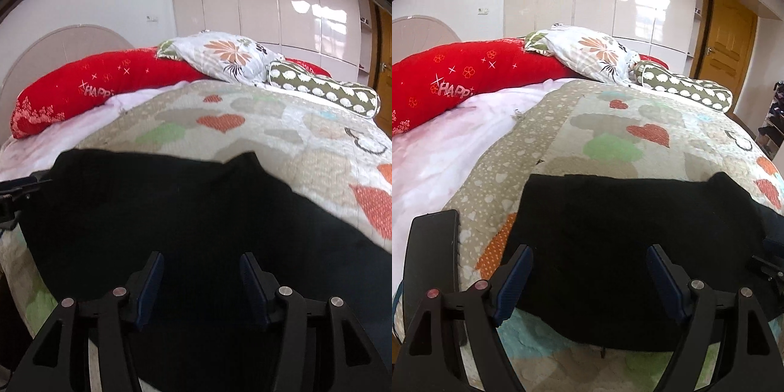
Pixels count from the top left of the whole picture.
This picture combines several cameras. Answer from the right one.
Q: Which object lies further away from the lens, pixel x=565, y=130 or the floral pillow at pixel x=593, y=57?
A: The floral pillow at pixel x=593, y=57.
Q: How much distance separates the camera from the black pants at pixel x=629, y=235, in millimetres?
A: 155 mm.
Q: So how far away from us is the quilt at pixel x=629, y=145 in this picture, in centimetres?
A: 30.3 cm.
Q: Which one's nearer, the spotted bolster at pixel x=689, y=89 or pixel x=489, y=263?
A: Pixel x=489, y=263.
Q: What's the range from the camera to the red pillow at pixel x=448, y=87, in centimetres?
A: 35.6 cm.
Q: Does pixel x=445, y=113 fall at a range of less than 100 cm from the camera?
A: Yes.
